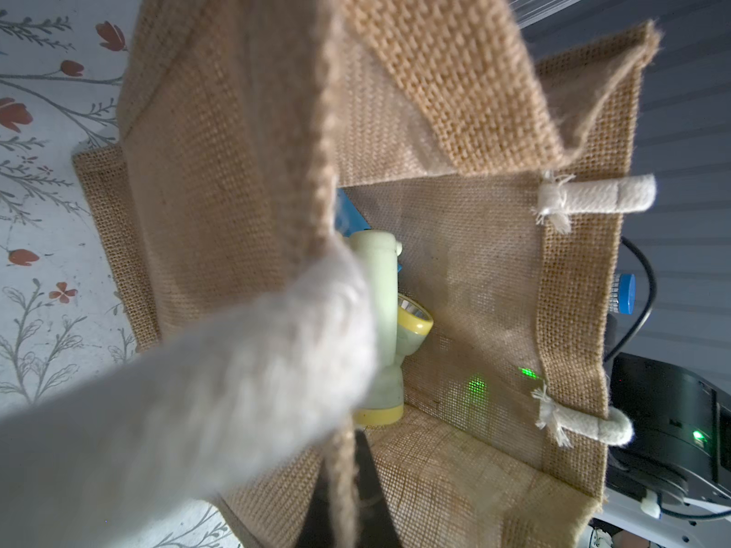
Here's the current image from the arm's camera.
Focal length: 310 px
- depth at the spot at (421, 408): 26.8 cm
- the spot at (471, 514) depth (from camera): 19.3 cm
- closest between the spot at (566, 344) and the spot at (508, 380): the spot at (566, 344)
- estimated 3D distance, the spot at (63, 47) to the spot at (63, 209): 9.4 cm
